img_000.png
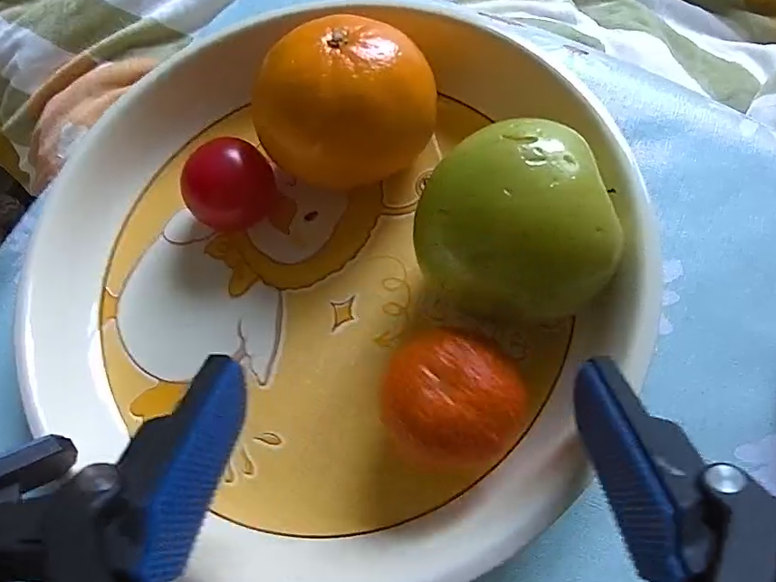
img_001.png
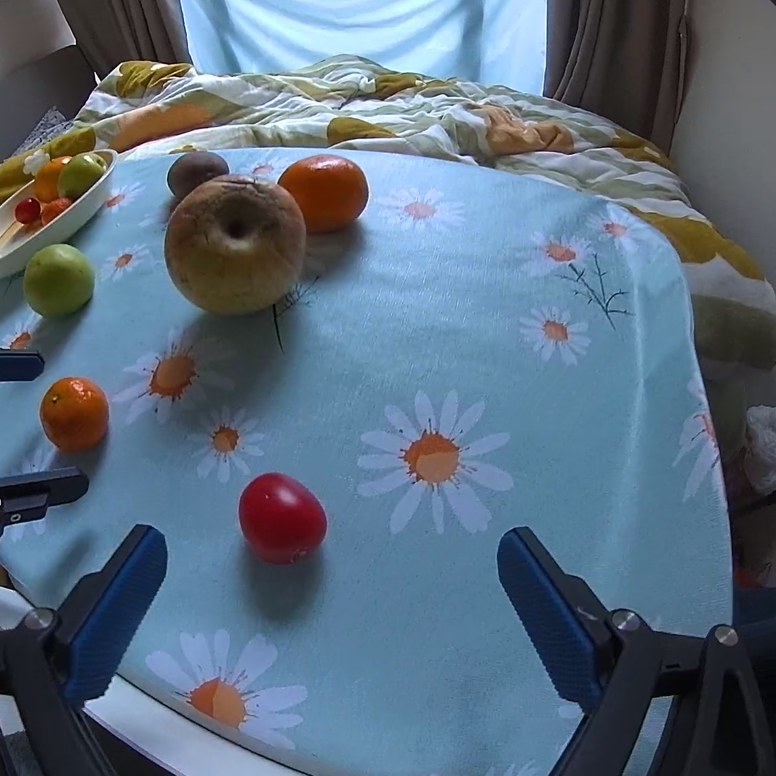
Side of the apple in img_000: right.
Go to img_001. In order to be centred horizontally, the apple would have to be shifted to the right.
